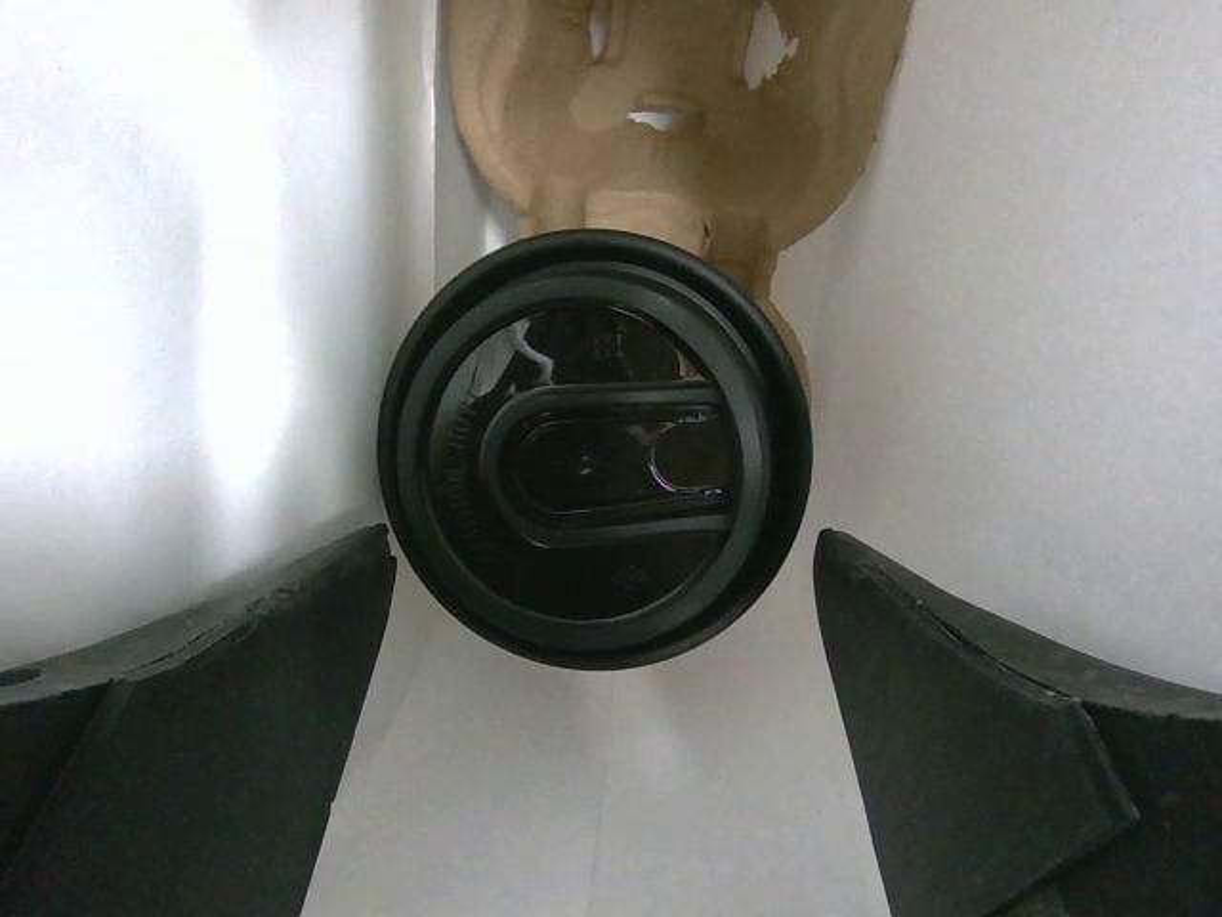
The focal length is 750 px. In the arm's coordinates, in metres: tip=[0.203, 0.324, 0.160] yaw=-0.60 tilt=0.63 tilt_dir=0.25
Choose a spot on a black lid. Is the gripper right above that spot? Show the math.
Black lid: at (596, 425)
Going straight down, the gripper lands at: (598, 547)
Gap right in the image ≈ 0.002 m
Gap up in the image ≈ 0.025 m
Image right, in the arm's axes = (cos(yaw), sin(yaw)) = (cos(-0.60), sin(-0.60)) = (0.825, -0.565)
Image up, in the arm's axes = (-sin(yaw), cos(yaw)) = (0.565, 0.825)
Move = gap right · image right + gap up · image up = 0.002 · (0.825, -0.565) + 0.025 · (0.565, 0.825) = (0.016, 0.019) m
Goal = tip + move = (0.203, 0.324) + (0.016, 0.019) = (0.219, 0.343) m
Distance to move = √(0.016² + 0.019²) = 0.025 m
Lined up (within 0.02 m)? 0.025 ≥ 0.02, so no
